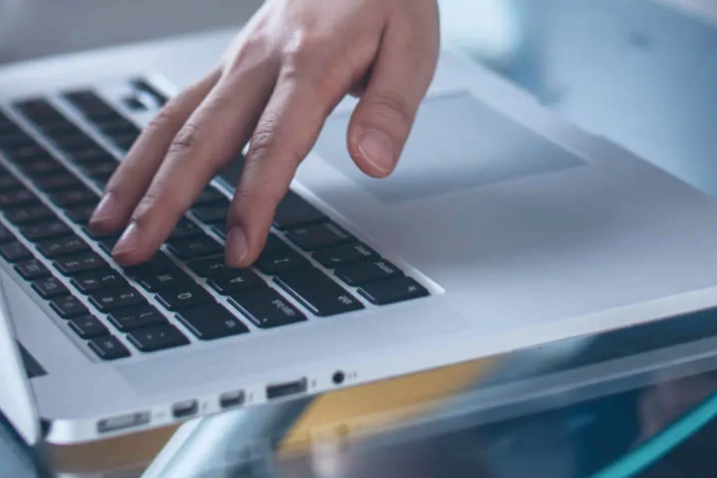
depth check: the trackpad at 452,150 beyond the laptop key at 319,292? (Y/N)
Y
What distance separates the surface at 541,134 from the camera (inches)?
29.3
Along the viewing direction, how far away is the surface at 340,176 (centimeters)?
71.5
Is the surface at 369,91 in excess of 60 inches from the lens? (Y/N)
N
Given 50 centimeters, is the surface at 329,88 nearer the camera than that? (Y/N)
N
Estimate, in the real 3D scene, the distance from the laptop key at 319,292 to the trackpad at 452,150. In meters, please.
0.109
